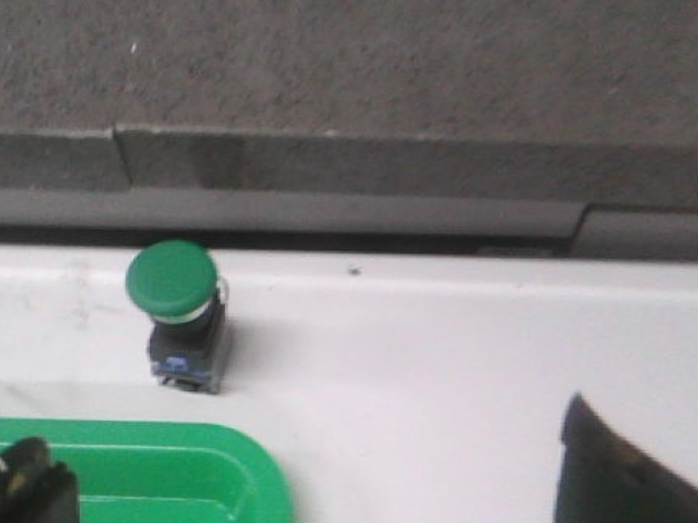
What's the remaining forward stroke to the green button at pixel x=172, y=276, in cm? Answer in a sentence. The forward distance from the fingertips along the gripper's pointing direction to the green button at pixel x=172, y=276 is 19.2 cm.
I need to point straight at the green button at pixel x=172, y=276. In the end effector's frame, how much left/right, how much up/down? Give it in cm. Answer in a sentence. The in-plane displacement from the gripper axis to the green button at pixel x=172, y=276 amounts to 5.5 cm left and 3.6 cm down.
